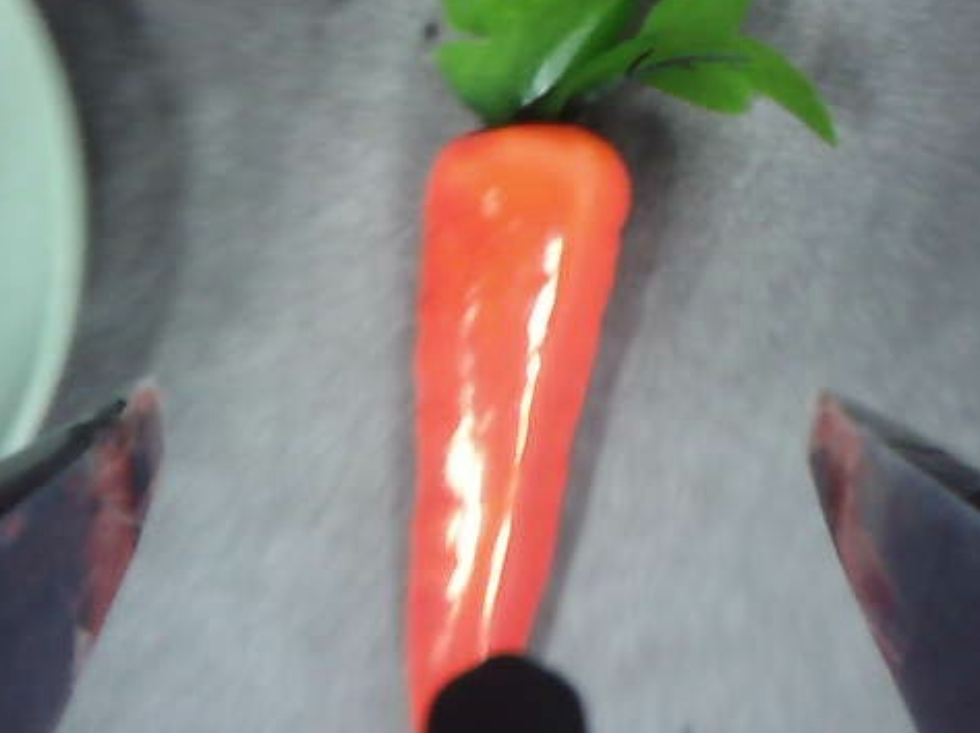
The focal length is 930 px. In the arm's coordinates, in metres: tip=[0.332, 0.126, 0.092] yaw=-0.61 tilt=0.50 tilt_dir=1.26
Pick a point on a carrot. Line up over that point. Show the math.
Carrot: at (508, 299)
Going straight down, the gripper lands at: (527, 394)
Gap right in the picture ≈ -0.003 m
Gap up in the picture ≈ 0.019 m
Picture right, in the arm's axes = (cos(yaw), sin(yaw)) = (cos(-0.61), sin(-0.61)) = (0.820, -0.573)
Picture up, in the arm's axes = (-sin(yaw), cos(yaw)) = (0.573, 0.820)
Move = gap right · picture right + gap up · picture up = -0.003 · (0.820, -0.573) + 0.019 · (0.573, 0.820) = (0.008, 0.017) m
Target = tip + move = (0.332, 0.126) + (0.008, 0.017) = (0.340, 0.143) m
Length of the move = √(0.008² + 0.017²) = 0.019 m
Already lined up (within 0.02 m)? 0.019 < 0.02, so yes
